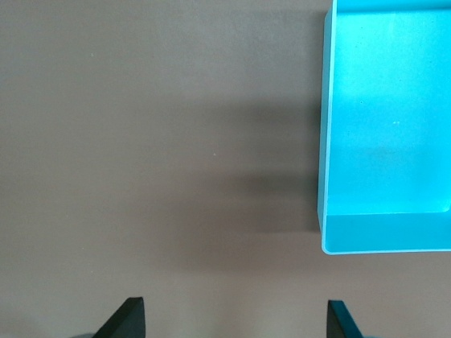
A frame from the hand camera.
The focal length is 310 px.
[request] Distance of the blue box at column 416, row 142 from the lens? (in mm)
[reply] 468
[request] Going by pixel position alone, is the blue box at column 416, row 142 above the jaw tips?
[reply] yes
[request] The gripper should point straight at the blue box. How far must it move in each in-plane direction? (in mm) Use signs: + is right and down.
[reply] (+252, -102)
